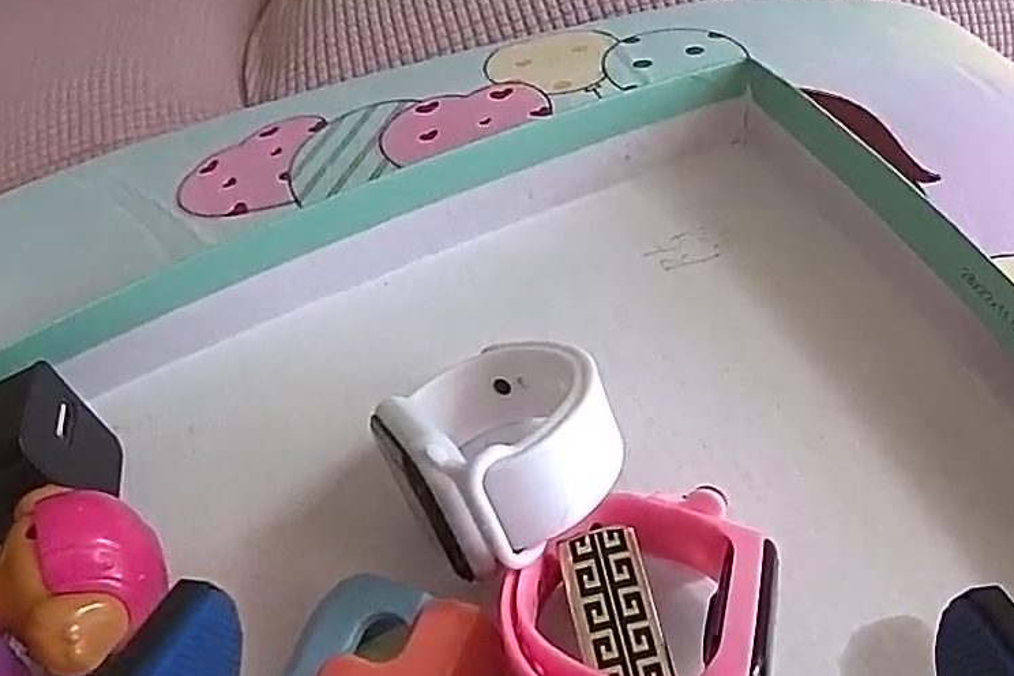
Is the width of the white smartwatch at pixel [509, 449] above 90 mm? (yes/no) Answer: No
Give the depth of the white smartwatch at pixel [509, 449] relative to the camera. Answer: Around 145 mm
